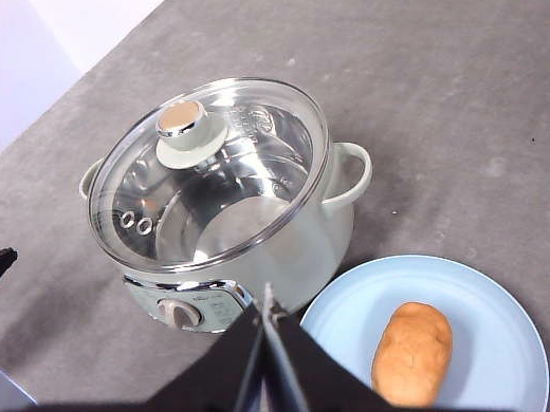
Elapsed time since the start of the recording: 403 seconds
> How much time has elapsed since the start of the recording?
403 seconds have elapsed since the start of the recording.
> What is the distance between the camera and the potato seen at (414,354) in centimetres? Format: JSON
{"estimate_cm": 35.8}
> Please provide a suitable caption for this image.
An electric pot and a blue plate rest on a grey surface before a robotic gripper.
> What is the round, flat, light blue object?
A plate
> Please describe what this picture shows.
A pale electric cooking pot with a transparent lid stands on a grey surface beside a light blue plate holding an oblong orange-brown item, with part of a gripper visible at the lower edge.
